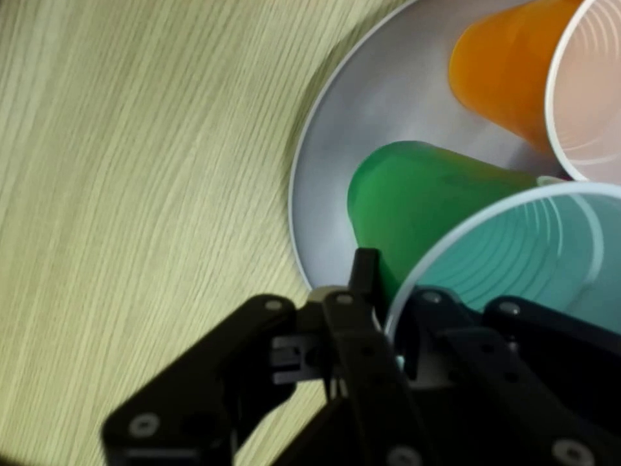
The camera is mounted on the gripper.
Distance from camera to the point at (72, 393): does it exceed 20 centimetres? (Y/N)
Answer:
Y
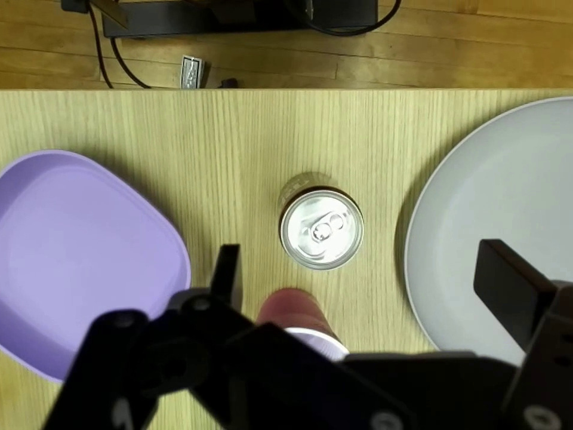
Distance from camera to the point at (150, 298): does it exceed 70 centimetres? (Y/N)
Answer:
N
